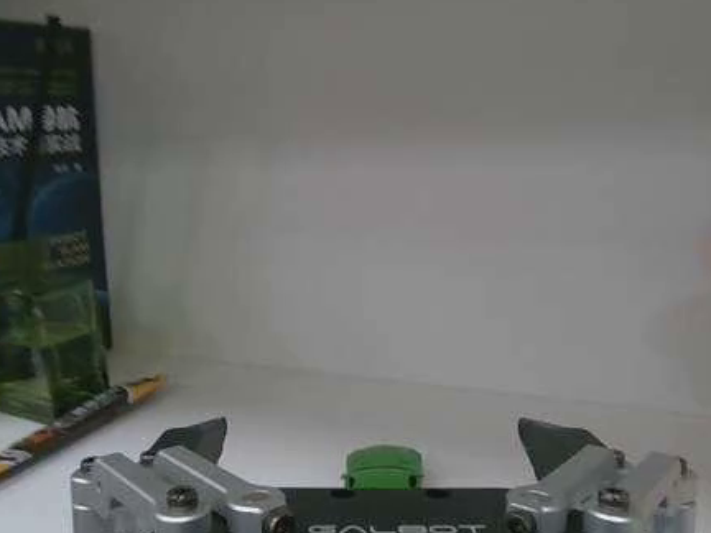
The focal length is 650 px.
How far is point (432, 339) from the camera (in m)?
0.427
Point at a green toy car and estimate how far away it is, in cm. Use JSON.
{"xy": [382, 464], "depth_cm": 29.1}
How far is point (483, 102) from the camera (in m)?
0.375
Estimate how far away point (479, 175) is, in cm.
38.7
